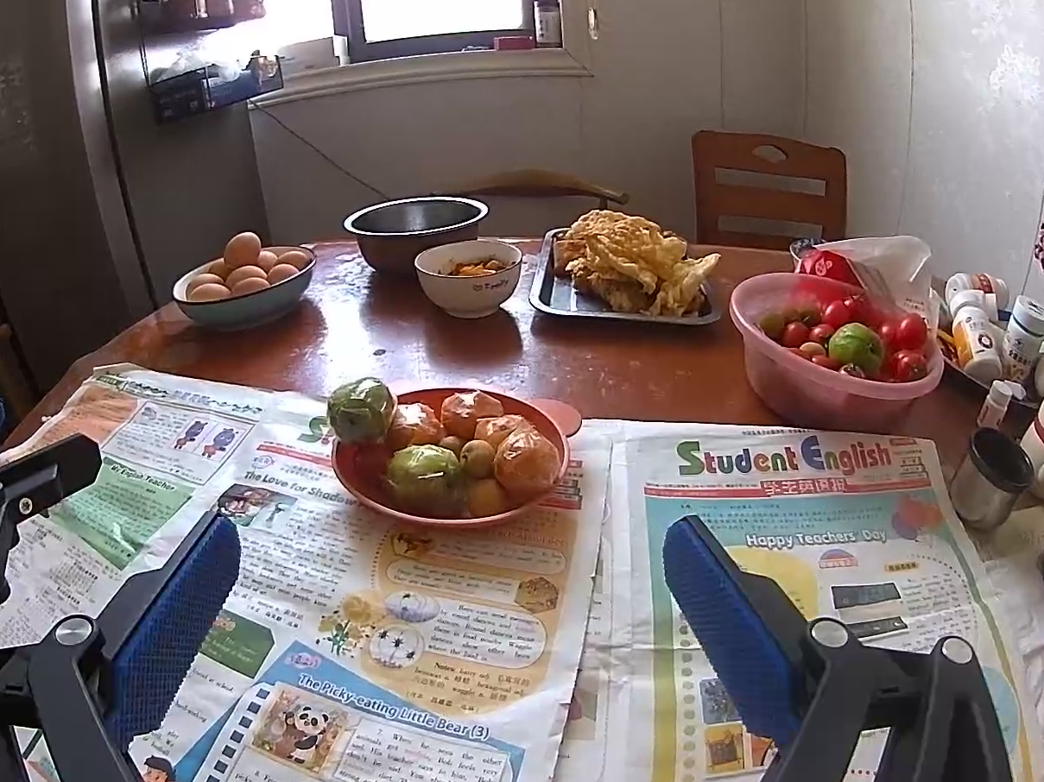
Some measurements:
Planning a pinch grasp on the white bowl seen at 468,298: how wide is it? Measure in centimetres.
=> Something like 10 cm.
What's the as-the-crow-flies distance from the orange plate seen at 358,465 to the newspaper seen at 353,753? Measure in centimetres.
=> About 19 cm, straight-line.
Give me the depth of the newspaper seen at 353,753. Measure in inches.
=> Estimated at 8 in.
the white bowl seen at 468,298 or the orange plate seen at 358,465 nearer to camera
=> That's the orange plate.
